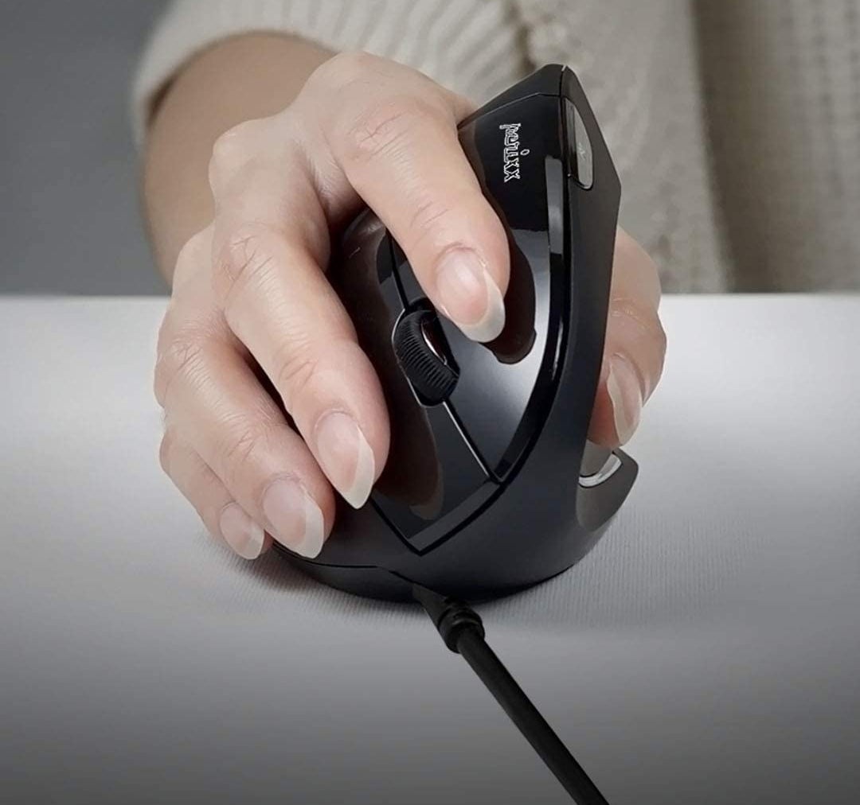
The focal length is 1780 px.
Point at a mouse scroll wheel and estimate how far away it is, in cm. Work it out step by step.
Position in the image: (424, 356)
Opposite edges: (409, 313), (439, 402)
Size in pixels = sqrt((439 - 409)^2 + (402 - 313)^2) = 94 px
True size: about 1.8 cm
Depth = focal length * true size / size in pixels = 1780 * 1.8 / 94 = 34.1 cm
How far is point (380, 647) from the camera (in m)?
0.346
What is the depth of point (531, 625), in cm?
34.9
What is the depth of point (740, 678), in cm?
33.7
